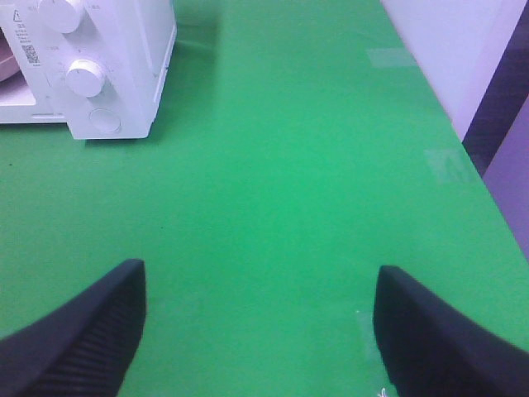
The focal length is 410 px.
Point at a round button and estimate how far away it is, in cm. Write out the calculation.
Location: (85, 76)
Endpoints: (78, 93), (94, 62)
Span in pixels = √((94 − 78)² + (93 − 62)²) = 35 px
Real span ≈ 3.8 cm
Distance from the camera = focal length × real span ÷ span in pixels = 410 × 3.8 ÷ 35 = 44.5 cm
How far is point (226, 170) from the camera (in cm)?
50.2
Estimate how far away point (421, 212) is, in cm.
46.1
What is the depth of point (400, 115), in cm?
57.7
